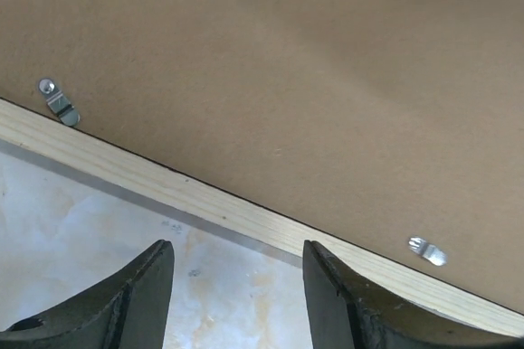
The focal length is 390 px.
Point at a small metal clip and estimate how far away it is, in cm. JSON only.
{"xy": [59, 103], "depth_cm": 16.5}
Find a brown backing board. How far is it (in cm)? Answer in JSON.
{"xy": [392, 109], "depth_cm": 19.4}
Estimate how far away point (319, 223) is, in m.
0.19
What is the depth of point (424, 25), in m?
0.19
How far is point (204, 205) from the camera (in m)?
0.17
